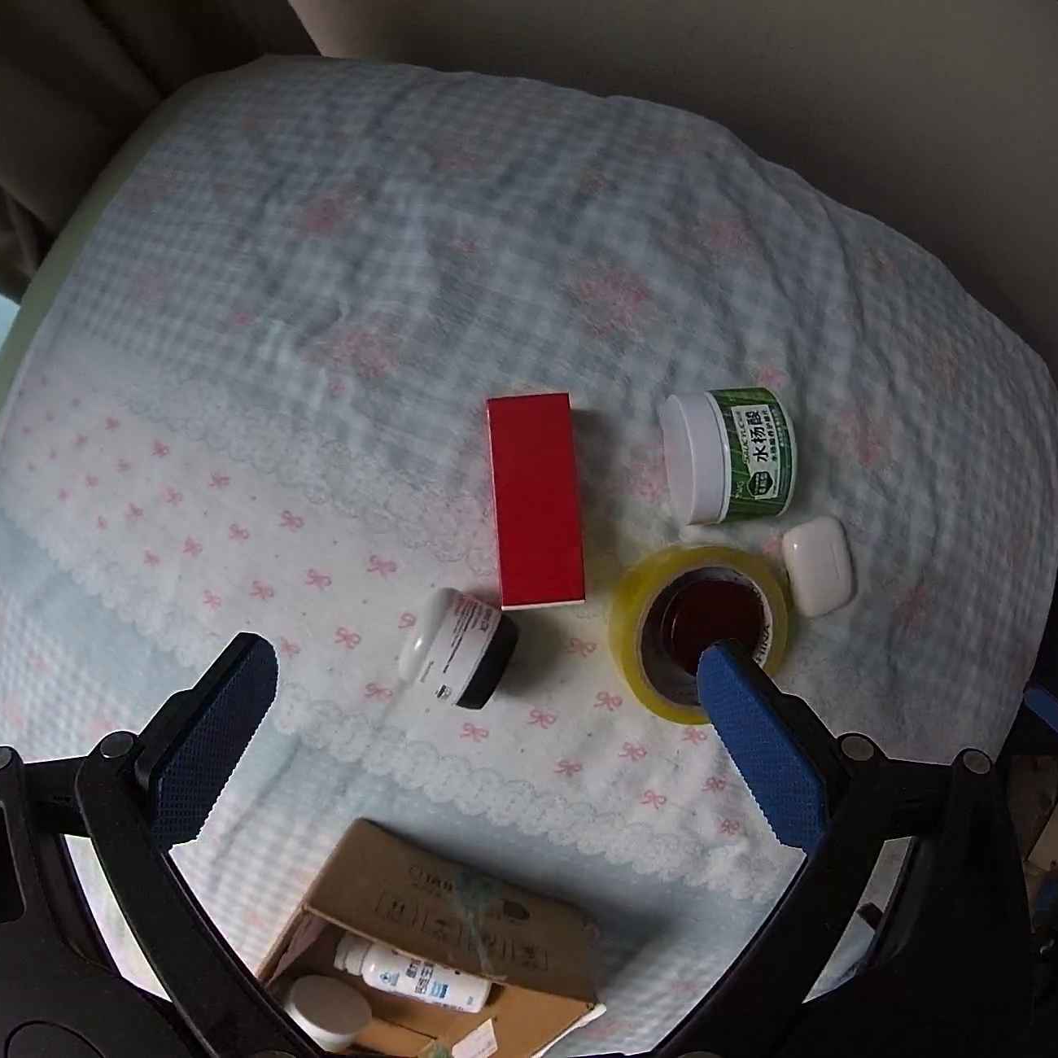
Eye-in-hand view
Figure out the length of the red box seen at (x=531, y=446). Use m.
Approximately 0.102 metres
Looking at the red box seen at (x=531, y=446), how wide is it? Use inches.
Approximately 1.6 inches
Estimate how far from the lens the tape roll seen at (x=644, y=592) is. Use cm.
Approximately 23.3 centimetres
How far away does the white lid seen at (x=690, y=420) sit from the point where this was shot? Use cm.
Approximately 21.8 centimetres
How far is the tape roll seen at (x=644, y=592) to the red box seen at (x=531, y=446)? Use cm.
Approximately 9.1 centimetres
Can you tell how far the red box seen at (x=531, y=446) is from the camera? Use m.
Approximately 0.240 metres
